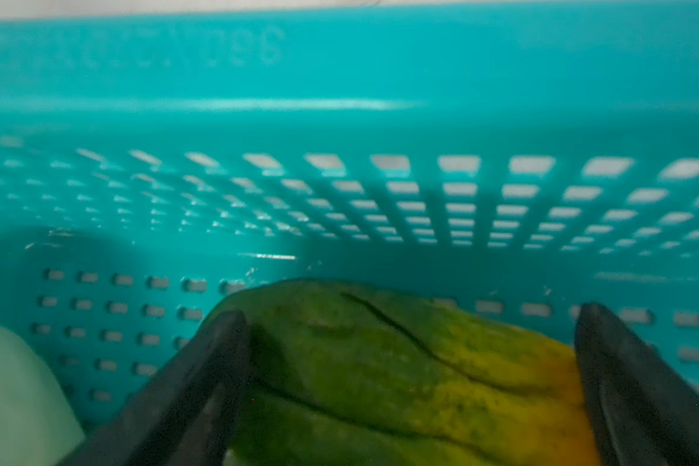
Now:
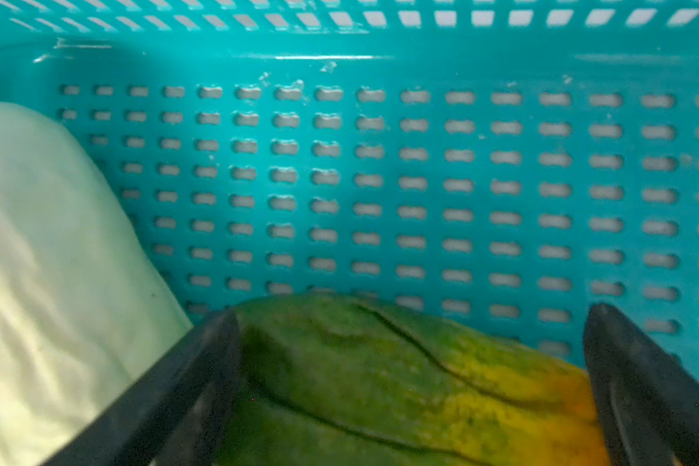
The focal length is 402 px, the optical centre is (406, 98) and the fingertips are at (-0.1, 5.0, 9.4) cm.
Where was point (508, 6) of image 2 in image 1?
[489, 223]
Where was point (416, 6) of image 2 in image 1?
[396, 226]
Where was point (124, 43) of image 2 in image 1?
[115, 236]
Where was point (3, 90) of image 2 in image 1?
out of view
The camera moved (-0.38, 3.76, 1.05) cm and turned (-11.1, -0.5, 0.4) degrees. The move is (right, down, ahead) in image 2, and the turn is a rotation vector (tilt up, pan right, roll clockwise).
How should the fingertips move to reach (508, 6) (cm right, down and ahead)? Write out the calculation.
In image 1: (489, 223)
Lens distortion: small, but non-square pixels can throw off triangulation
Depth by eye ≈ 10.7 cm
Right of the camera = (x - centre x) × depth / focal length = (508 - 406) × 10.7 / 402 = 2.7 cm
Down from the camera = (y - centre y) × depth / focal length = (6 - 98) × 10.7 / 402 = -2.4 cm
From the fingertips = (right, down, depth) - fingertips = (2.7, -2.4, 10.7) - (-0.1, 5.0, 9.4) = (2.8, -7.4, 1.3) cm
Between the fingers? no
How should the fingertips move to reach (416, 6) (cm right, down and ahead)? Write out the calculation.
In image 1: (396, 226)
Lens distortion: small, but non-square pixels can throw off triangulation
Depth by eye ≈ 11.1 cm
Right of the camera = (x - centre x) × depth / focal length = (416 - 406) × 11.1 / 402 = 0.3 cm
Down from the camera = (y - centre y) × depth / focal length = (6 - 98) × 11.1 / 402 = -2.5 cm
From the fingertips = (right, down, depth) - fingertips = (0.3, -2.5, 11.1) - (-0.1, 5.0, 9.4) = (0.4, -7.5, 1.7) cm
Between the fingers? no
